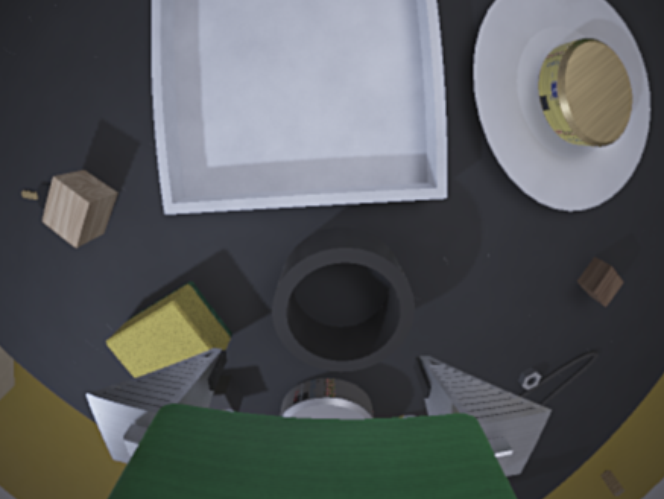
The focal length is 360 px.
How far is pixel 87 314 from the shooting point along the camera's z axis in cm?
29.1

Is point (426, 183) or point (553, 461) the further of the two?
point (553, 461)

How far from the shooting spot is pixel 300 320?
0.877ft

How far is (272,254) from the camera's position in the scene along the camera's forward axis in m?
0.27

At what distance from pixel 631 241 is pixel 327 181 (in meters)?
0.31

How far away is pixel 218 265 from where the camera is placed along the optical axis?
273mm

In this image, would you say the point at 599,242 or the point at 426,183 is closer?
the point at 426,183

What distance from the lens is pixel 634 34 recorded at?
0.674ft

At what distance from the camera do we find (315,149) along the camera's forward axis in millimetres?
242

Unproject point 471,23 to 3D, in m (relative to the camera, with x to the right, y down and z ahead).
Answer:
(0.107, -0.166, 0.213)

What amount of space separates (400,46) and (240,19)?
11.7 centimetres

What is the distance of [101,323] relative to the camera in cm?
29.4

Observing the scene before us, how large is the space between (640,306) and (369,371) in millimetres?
322

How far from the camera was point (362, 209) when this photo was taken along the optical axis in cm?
25.9

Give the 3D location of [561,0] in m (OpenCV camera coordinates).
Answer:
(0.189, -0.193, 0.193)

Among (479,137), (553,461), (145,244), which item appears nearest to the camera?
(479,137)

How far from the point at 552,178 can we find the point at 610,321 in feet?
0.65
